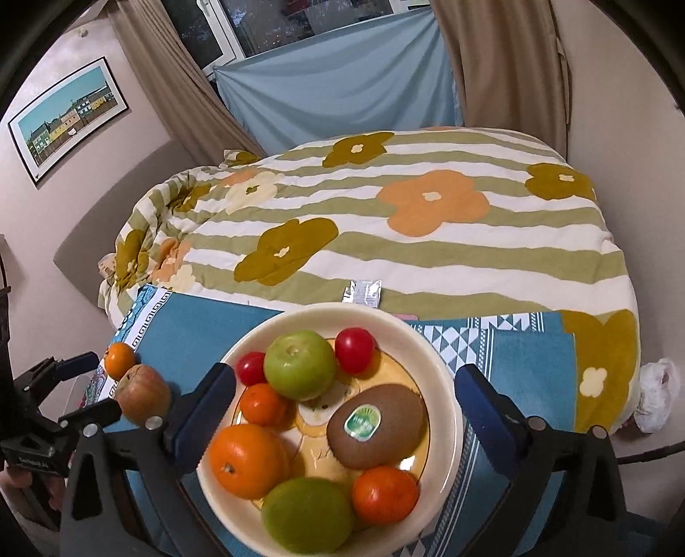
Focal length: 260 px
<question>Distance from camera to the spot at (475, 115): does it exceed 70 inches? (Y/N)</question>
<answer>N</answer>
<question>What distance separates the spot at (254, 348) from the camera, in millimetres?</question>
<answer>219</answer>
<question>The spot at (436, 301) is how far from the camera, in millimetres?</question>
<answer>440</answer>
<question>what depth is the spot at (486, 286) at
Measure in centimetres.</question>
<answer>41.3</answer>
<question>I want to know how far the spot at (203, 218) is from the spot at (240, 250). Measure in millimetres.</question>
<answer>426</answer>
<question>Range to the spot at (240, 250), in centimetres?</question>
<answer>76.0</answer>
